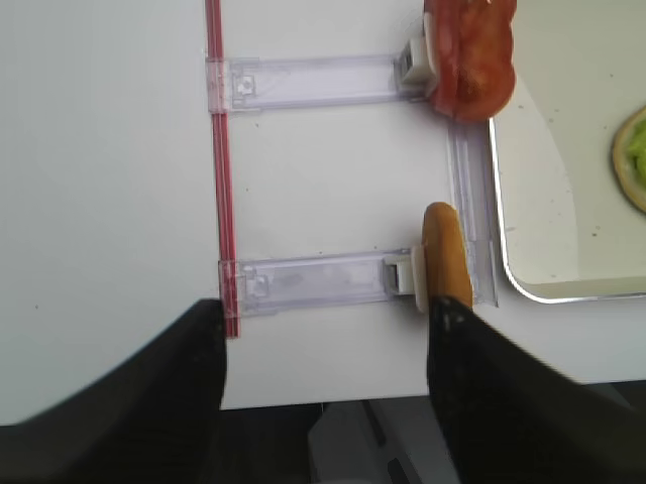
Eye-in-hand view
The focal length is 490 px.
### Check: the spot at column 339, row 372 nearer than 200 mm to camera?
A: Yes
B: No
B

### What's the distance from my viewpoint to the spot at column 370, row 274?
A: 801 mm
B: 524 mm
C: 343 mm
C

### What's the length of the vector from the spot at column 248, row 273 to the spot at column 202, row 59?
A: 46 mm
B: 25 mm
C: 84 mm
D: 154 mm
D

